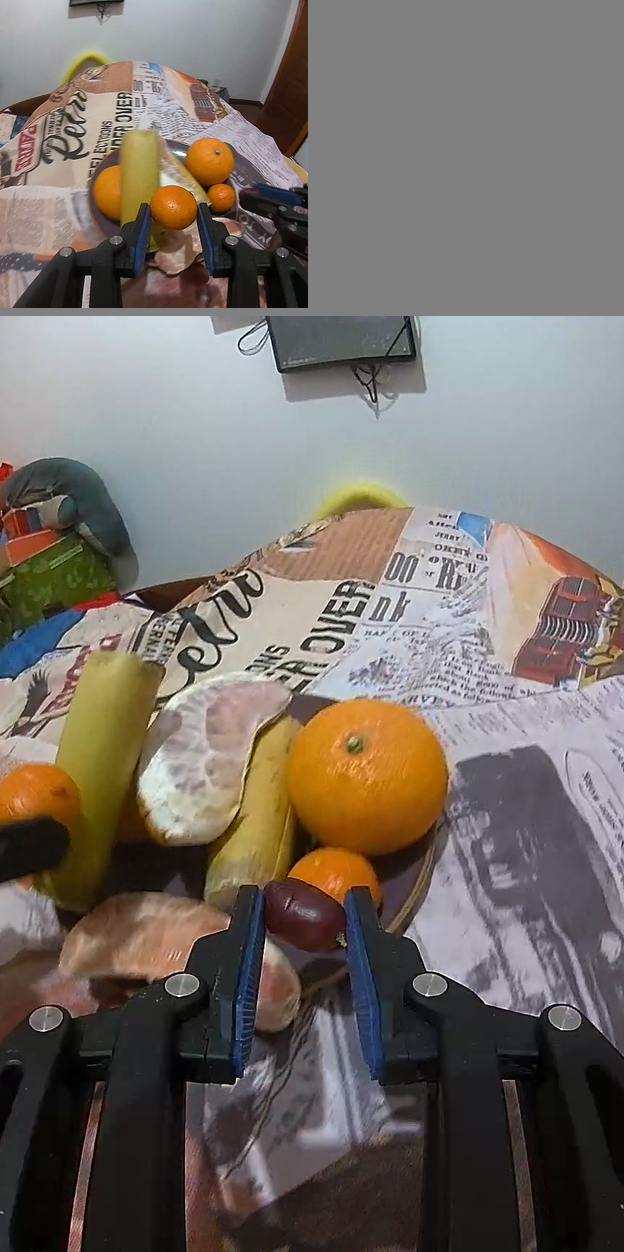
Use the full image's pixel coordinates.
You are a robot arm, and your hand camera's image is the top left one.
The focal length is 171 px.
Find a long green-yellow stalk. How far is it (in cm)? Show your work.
Position in the image: (139, 174)
Endpoints: (121, 177), (159, 177)
Span in pixels = 159 - 121 = 38 px
Physical span ≈ 3.3 cm
Depth = focal length × physical span / span in pixels = 171 × 3.3 / 38 = 14.8 cm
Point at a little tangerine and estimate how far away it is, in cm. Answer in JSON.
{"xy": [221, 197], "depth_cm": 20.4}
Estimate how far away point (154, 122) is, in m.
0.379
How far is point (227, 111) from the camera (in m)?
0.487
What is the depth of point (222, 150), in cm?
22.0
